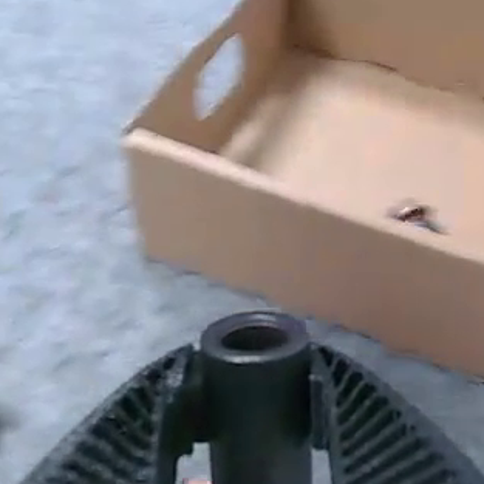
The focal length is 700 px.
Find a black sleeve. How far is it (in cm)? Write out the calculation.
Location: (257, 421)
Endpoints: (203, 422), (311, 422)
Apparent size = 311 - 203 = 108 px
Physical size ~ 2.0 cm
Depth = focal length * physical size / apparent size = 700 * 2.0 / 108 = 13.0 cm
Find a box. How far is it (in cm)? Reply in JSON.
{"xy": [322, 259], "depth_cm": 25.3}
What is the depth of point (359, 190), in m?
0.316
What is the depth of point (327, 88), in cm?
36.1
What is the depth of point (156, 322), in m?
0.268
